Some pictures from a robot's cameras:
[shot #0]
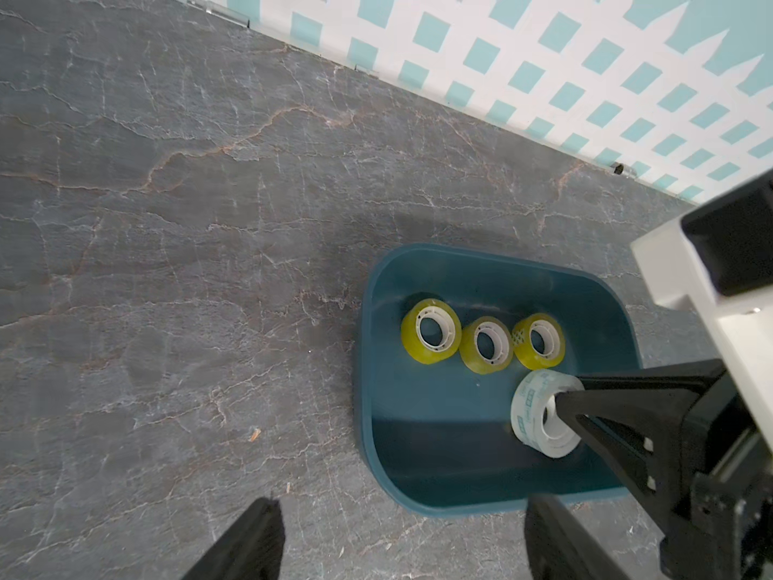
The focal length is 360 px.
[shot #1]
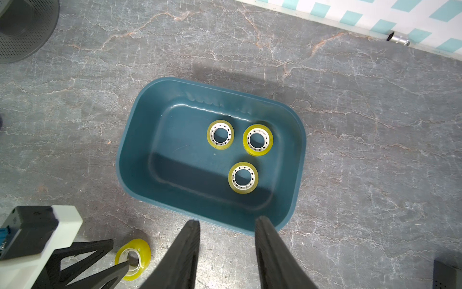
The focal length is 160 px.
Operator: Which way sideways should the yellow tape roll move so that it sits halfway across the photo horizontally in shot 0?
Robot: left
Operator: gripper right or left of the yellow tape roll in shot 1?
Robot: right
